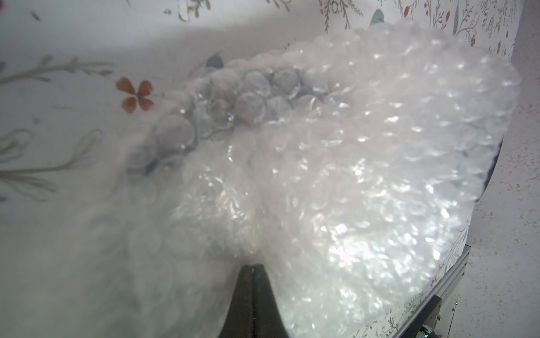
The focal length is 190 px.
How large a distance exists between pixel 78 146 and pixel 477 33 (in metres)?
0.367

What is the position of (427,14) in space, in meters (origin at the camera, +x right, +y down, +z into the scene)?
(0.141, -0.120, 0.159)

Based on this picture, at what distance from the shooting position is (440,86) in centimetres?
6.7

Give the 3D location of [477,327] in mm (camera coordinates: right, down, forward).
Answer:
(568, 391, 493)

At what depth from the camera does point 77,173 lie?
65mm

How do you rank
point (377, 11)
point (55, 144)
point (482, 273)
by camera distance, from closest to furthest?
1. point (55, 144)
2. point (377, 11)
3. point (482, 273)

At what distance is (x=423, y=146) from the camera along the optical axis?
0.069 metres

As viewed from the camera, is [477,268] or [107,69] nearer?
[107,69]

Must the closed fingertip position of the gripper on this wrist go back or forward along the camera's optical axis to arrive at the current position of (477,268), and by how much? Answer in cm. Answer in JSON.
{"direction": "forward", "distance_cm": 38.0}

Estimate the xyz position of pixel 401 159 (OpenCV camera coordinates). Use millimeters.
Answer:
(53, -3, 71)

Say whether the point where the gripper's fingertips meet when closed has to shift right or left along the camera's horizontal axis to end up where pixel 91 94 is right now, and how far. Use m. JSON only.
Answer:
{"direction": "left", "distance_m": 0.056}

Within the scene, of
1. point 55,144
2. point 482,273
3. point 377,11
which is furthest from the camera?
point 482,273

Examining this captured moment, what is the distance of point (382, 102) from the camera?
0.071 metres

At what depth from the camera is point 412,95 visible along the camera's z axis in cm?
6.8

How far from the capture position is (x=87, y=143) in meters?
0.065

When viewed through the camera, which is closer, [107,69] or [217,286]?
[107,69]

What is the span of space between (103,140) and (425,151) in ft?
0.381

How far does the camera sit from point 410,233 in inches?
3.00

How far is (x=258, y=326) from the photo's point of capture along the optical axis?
62 millimetres

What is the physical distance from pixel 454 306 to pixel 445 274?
0.201 m

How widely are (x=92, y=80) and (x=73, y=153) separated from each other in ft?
0.078

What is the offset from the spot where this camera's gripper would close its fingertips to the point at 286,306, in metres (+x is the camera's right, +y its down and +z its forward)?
(0.012, 0.013, -0.003)

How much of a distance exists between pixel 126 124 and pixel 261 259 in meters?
0.077

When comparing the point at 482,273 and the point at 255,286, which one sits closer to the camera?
the point at 255,286

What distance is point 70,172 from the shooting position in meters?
0.064

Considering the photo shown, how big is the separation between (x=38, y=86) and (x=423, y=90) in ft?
0.412

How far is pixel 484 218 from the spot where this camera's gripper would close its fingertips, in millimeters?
641
